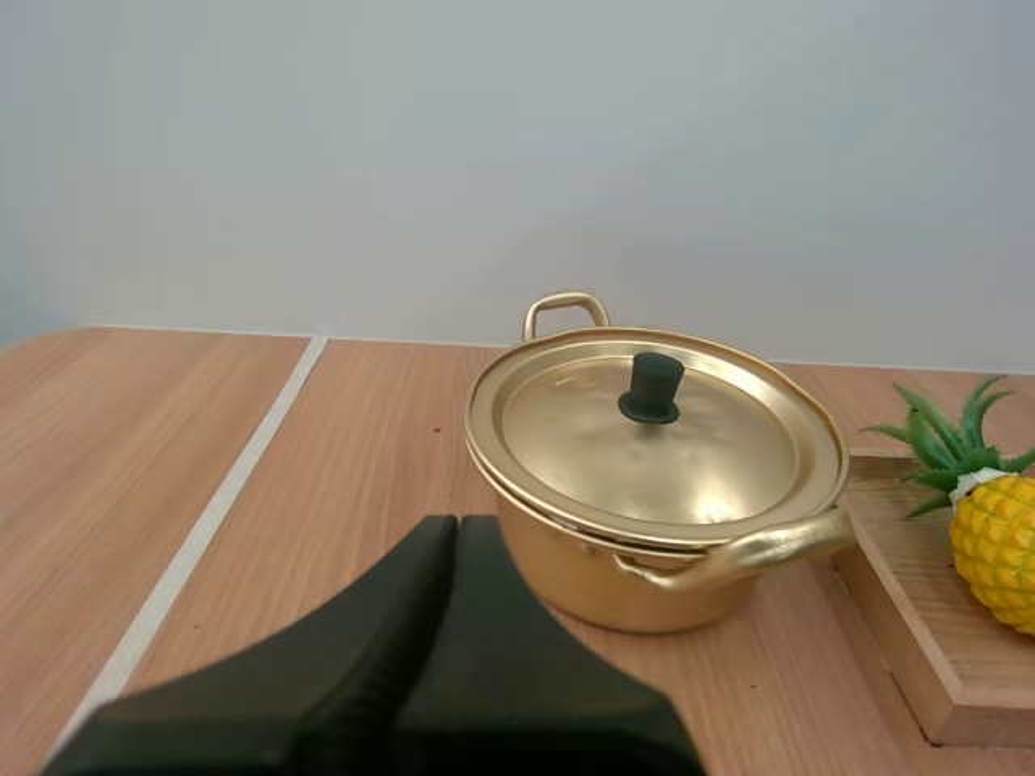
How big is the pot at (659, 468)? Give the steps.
Physical size ~ 15.8 cm
Edge pixels: (468, 413), (833, 549)
Size in pixels = sqrt((833 - 468)**2 + (549 - 413)**2) = 390 px
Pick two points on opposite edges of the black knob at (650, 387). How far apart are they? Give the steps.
Physical size ~ 3.2 cm
Edge pixels: (646, 423), (655, 352)
Size in pixels = sqrt((655 - 646)**2 + (423 - 352)**2) = 72 px
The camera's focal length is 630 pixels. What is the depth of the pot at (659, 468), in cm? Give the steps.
Distance from the camera = focal length * physical size / size in pixels = 630 * 15.8 / 390 = 25.5 cm
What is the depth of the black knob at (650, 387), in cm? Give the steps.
Distance from the camera = focal length * physical size / size in pixels = 630 * 3.2 / 72 = 28.0 cm
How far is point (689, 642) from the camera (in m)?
0.271
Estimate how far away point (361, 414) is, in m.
0.408
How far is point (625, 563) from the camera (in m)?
0.230
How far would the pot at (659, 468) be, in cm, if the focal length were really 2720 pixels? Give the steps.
Distance from the camera = focal length * physical size / size in pixels = 2720 * 15.8 / 390 = 110.2 cm
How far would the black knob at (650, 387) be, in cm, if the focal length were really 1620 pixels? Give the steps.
Distance from the camera = focal length * physical size / size in pixels = 1620 * 3.2 / 72 = 72.0 cm
